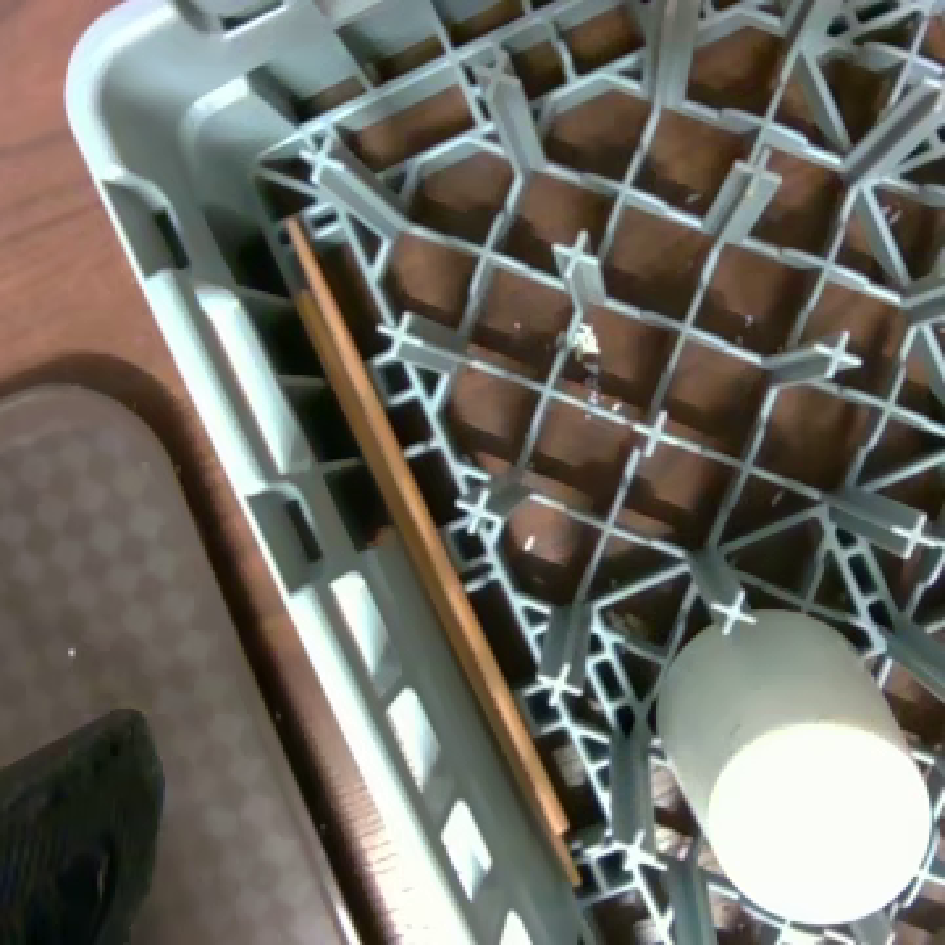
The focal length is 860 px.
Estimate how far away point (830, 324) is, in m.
0.32
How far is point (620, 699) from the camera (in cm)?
31.7
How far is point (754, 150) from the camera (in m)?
0.29
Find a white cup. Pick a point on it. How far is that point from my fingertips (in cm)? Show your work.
Where the fingertips would meet: at (562, 781), depth ~ 9.5 cm
White cup: at (801, 786), depth ~ 22.0 cm
Ahead = object depth - fingertip depth = 22.0 - 9.5 = 12.5 cm
Right of the fingertips ~ 6.2 cm
Down from the fingertips ~ 4.7 cm
Total distance = sqrt(ahead**2 + right**2 + down**2) = sqrt(12.5**2 + 6.2**2 + 4.7**2) = 14.7 cm
